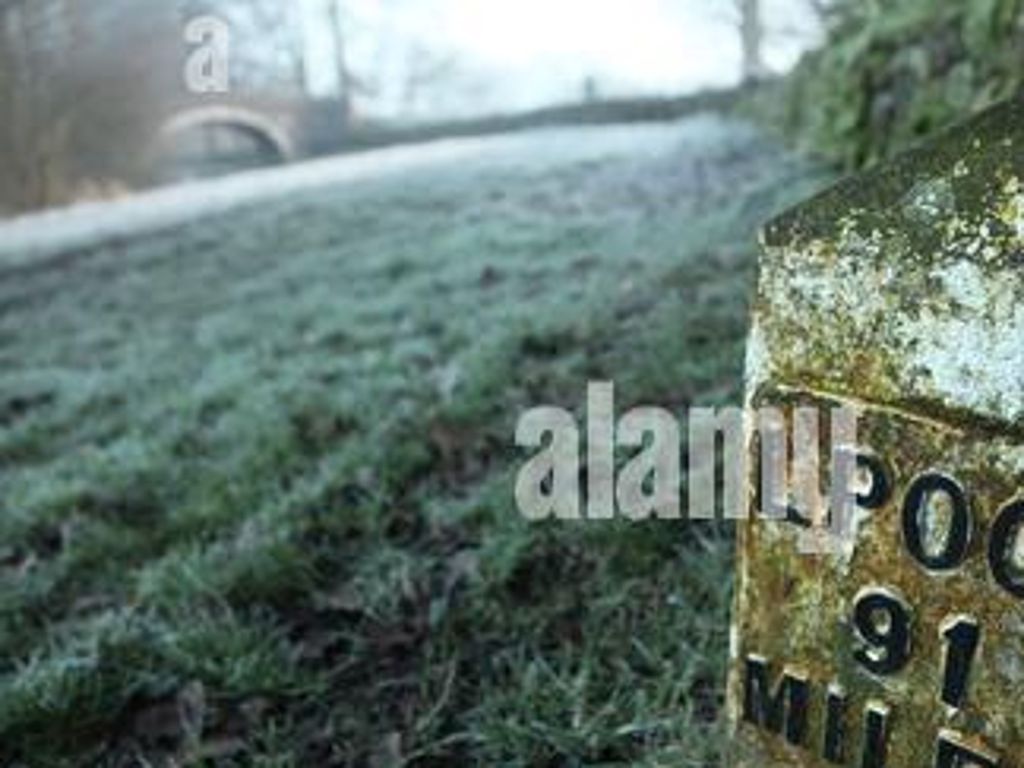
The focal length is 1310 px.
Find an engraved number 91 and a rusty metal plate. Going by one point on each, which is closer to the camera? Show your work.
Engraved number 91: pixel (880, 630), depth ≈ 96.1 cm
Rusty metal plate: pixel (1000, 396), depth ≈ 86.8 cm
Comparison: 86.8 < 96.1
Closer: rusty metal plate
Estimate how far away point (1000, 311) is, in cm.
85.7
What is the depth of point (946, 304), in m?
0.88
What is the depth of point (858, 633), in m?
0.97
